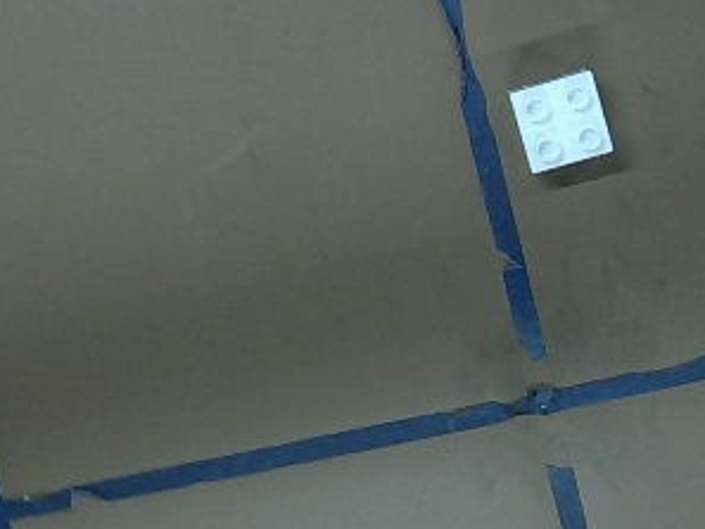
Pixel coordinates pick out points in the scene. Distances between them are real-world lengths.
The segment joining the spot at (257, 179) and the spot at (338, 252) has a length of 0.044m.
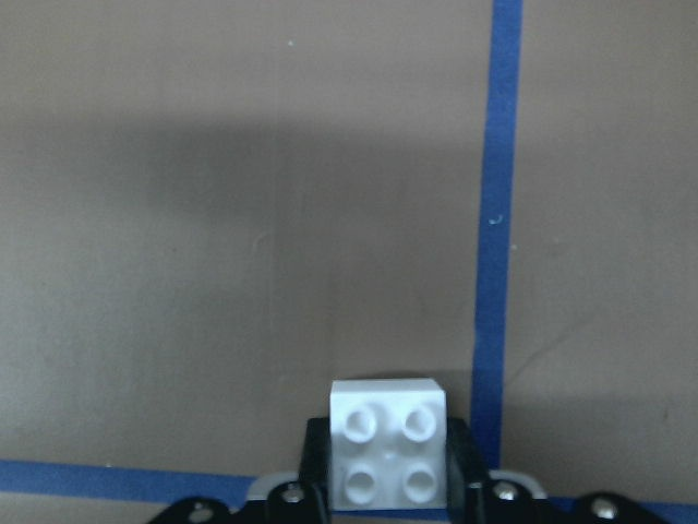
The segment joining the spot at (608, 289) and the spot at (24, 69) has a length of 0.213m.
